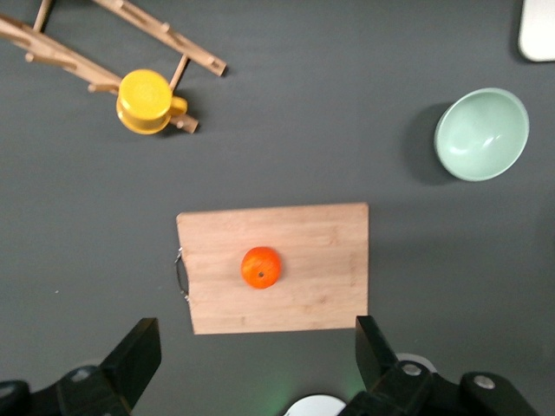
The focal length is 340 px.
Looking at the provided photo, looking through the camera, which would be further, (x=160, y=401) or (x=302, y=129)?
(x=160, y=401)

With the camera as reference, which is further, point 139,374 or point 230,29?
point 230,29

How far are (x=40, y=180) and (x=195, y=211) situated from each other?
0.28 metres

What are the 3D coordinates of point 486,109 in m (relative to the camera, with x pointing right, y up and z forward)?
(0.322, 0.160, 0.522)

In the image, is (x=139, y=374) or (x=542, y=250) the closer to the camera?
(x=139, y=374)

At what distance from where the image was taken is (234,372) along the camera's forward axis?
0.68 metres

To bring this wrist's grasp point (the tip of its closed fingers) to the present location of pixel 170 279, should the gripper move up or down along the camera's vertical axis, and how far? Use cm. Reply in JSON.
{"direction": "down", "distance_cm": 6.4}

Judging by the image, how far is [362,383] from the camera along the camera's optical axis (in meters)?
0.68

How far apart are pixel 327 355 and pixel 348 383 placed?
0.08 m

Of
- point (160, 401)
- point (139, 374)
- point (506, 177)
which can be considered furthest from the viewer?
point (160, 401)

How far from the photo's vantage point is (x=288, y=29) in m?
0.52

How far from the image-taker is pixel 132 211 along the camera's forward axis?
594 millimetres

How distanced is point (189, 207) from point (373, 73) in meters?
0.38

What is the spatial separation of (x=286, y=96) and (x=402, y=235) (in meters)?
0.31

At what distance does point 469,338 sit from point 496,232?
218 millimetres

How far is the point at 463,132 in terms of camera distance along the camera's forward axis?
1.778ft

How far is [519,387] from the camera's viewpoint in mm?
678

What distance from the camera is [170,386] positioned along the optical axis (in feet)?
2.25

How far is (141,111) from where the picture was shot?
442 mm

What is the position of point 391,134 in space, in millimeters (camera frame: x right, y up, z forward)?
(184, 127, 555)

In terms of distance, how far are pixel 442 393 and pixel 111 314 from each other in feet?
2.22

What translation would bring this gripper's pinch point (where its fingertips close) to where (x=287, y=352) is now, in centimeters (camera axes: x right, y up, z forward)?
(2.5, -21.6, 49.9)

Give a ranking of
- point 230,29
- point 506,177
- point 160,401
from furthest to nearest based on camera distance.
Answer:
point 160,401 > point 506,177 > point 230,29

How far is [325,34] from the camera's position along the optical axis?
517 mm

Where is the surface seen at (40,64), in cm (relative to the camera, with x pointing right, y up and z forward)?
(-38.3, 23.5, 53.2)

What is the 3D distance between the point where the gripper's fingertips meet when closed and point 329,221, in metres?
0.43

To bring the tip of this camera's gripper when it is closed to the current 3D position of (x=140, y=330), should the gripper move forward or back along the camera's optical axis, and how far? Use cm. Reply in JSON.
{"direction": "back", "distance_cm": 2.9}
